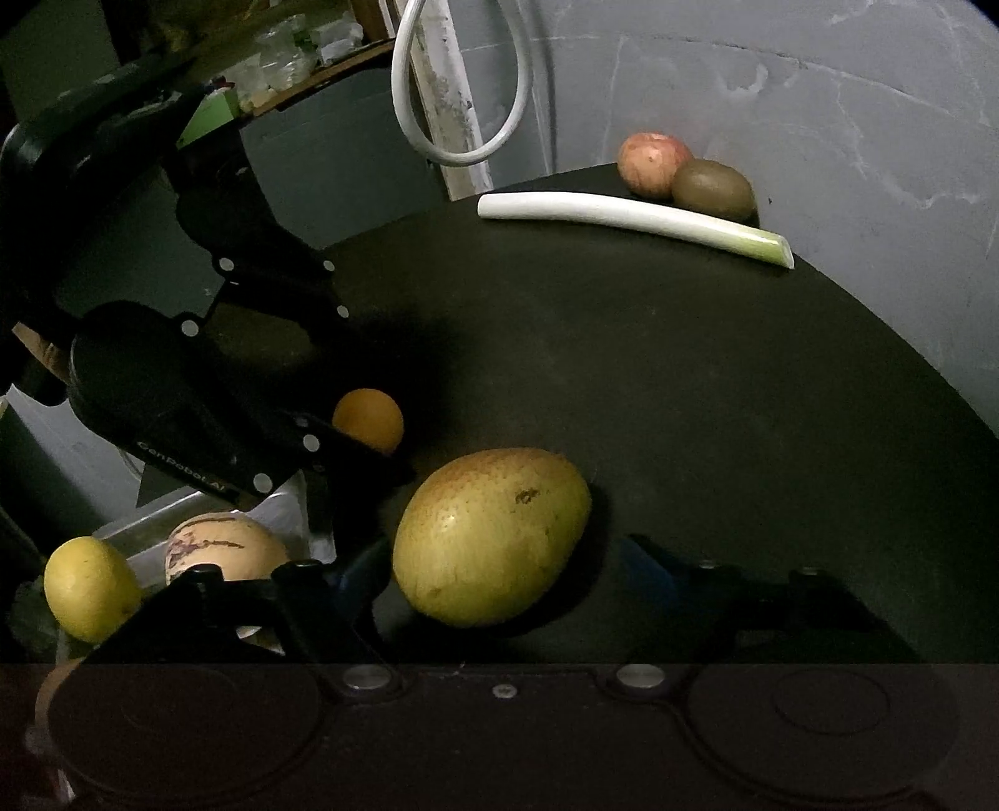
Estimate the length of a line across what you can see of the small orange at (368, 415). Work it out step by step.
Real size: about 3.3 cm
Edge pixels: (339, 400), (403, 433)
Size in pixels = sqrt((403 - 339)^2 + (433 - 400)^2) = 72 px
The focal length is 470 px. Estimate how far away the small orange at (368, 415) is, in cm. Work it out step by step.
Distance from the camera = focal length * real size / size in pixels = 470 * 3.3 / 72 = 21.5 cm
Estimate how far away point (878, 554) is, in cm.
14.3
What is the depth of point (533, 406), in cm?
22.9
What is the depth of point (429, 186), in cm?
100.3
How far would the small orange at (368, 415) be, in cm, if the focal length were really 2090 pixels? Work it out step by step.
Distance from the camera = focal length * real size / size in pixels = 2090 * 3.3 / 72 = 95.8 cm
